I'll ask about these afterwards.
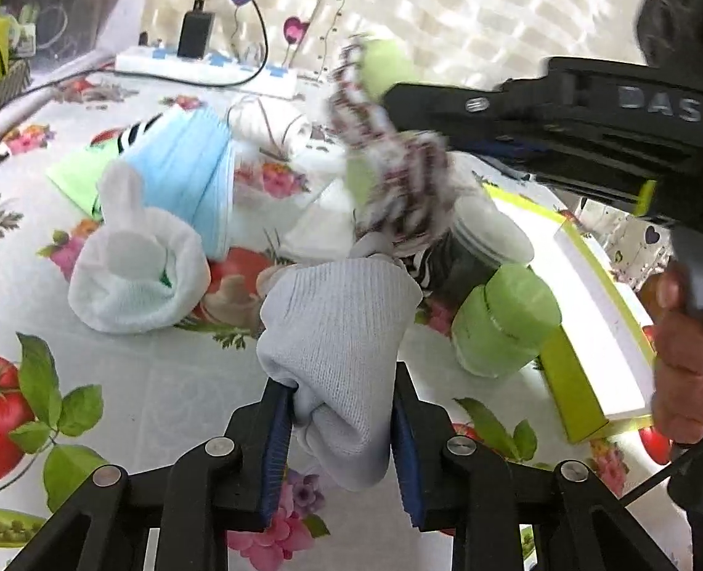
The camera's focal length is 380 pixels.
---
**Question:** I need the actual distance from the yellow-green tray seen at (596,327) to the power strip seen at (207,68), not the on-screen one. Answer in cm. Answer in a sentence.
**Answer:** The distance is about 55.0 centimetres.

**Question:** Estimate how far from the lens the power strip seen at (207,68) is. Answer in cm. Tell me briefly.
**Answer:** Somewhere near 40.8 centimetres.

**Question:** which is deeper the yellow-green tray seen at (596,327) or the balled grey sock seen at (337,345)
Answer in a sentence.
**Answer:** The yellow-green tray is the more distant one.

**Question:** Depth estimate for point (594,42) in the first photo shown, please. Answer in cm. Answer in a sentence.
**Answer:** Point (594,42) in the first photo shown sits about 51.6 centimetres away.

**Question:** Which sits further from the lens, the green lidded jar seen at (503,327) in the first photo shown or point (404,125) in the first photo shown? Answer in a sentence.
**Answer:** The green lidded jar seen at (503,327) in the first photo shown is further away.

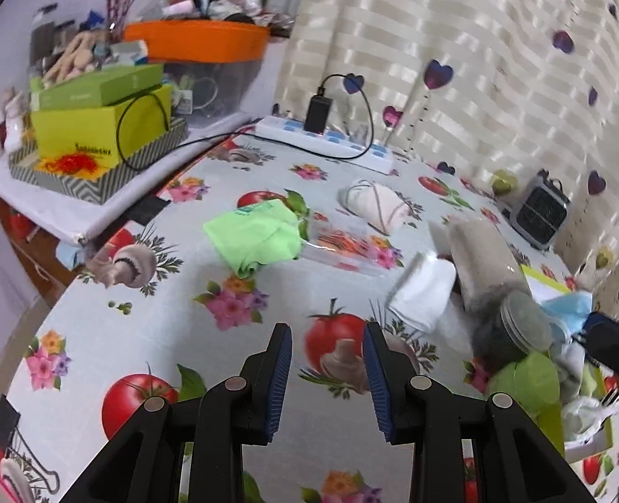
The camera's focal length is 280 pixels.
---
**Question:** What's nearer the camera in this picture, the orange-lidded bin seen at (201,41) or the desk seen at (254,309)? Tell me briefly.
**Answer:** Should be the desk.

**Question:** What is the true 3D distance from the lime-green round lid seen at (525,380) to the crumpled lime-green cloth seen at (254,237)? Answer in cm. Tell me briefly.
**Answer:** Approximately 27.3 centimetres.

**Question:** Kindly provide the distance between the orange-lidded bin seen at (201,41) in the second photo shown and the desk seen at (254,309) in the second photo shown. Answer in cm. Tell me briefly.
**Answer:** roughly 43.3 centimetres

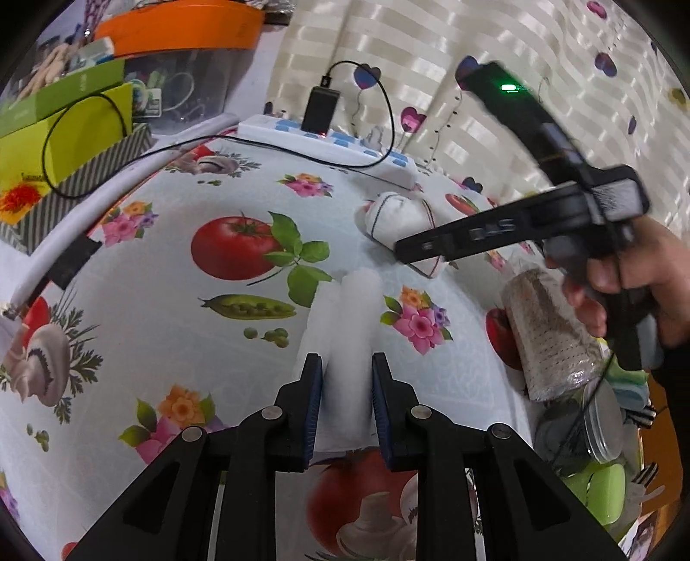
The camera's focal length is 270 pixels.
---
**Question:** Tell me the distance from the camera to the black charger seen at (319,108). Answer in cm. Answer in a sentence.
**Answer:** I'd say 28.5 centimetres.

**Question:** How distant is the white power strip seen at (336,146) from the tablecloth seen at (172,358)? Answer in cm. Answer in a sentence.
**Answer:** The distance is about 30.4 centimetres.

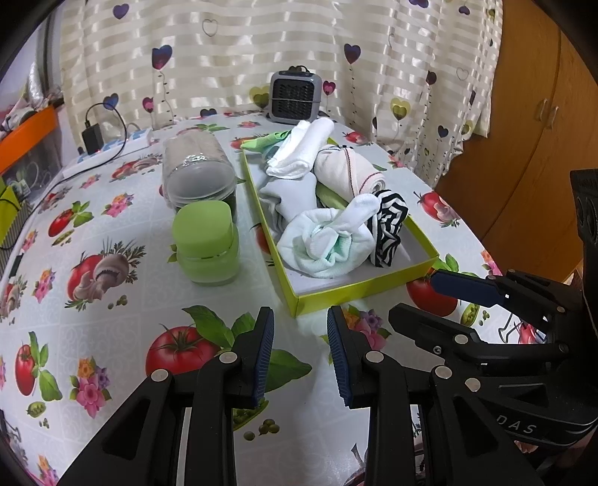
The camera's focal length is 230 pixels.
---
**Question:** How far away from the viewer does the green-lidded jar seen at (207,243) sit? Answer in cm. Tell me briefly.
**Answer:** Approximately 15.3 centimetres.

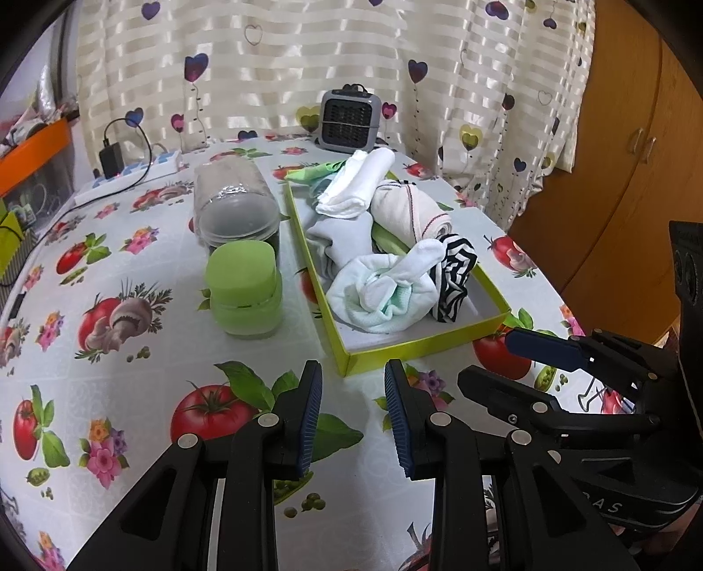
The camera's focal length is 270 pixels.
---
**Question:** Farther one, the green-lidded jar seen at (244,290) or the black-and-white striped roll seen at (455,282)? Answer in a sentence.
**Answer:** The more distant is the black-and-white striped roll.

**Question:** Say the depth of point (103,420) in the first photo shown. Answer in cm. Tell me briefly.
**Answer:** Estimated at 13.3 centimetres.

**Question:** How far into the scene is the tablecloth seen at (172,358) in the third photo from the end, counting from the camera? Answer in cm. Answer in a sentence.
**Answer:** It's roughly 11.5 centimetres from the lens.

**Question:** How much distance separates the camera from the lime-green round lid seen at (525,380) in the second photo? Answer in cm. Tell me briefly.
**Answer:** Depth: 14.6 centimetres.

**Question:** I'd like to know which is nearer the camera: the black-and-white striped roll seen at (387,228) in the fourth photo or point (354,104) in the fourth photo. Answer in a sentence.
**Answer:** The nearer one is the black-and-white striped roll seen at (387,228) in the fourth photo.

